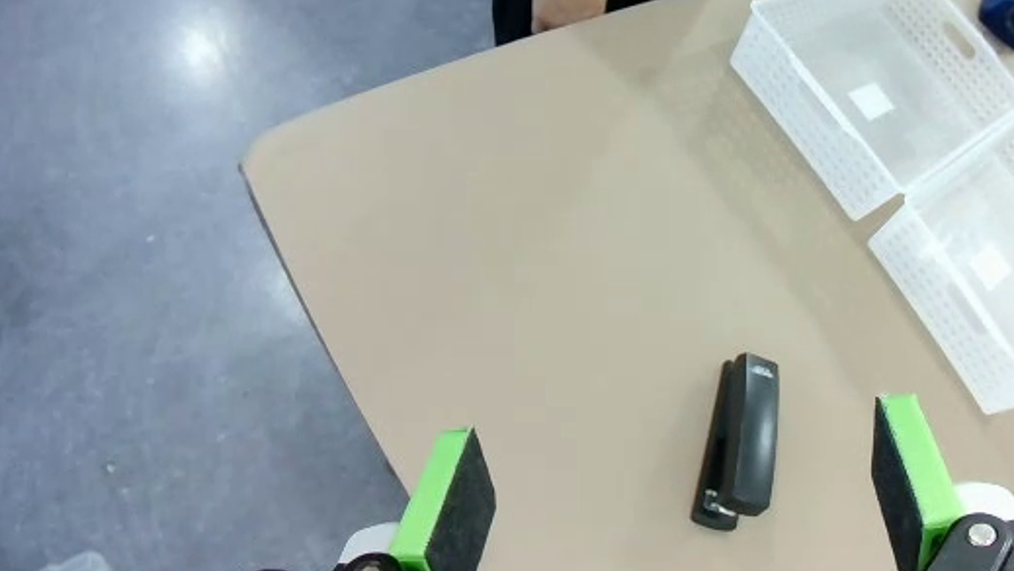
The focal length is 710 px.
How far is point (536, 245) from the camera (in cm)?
50.8
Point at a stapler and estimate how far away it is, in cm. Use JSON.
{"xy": [739, 439], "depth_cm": 43.5}
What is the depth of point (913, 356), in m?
0.565
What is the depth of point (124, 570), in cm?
93.9
